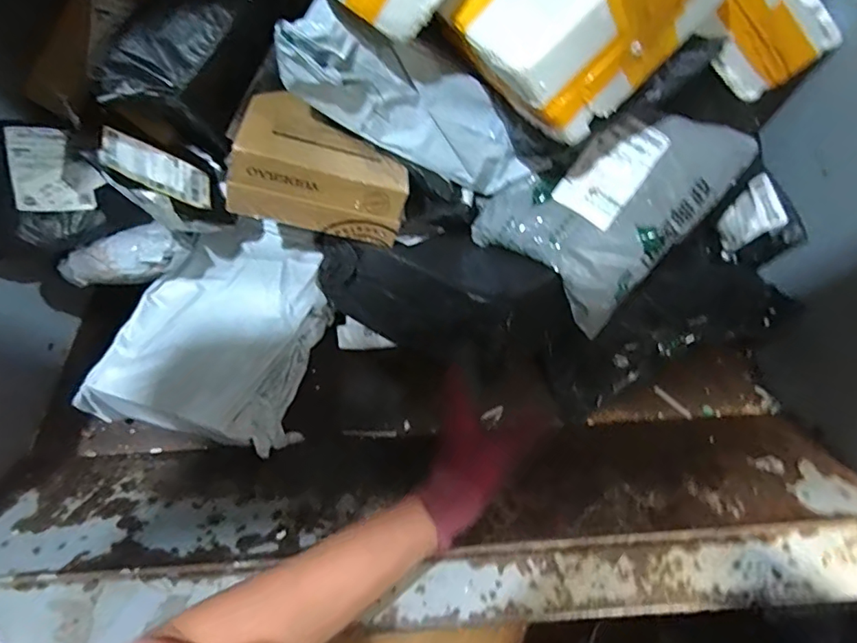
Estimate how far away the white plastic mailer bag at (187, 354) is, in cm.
69.6
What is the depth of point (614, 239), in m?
0.597
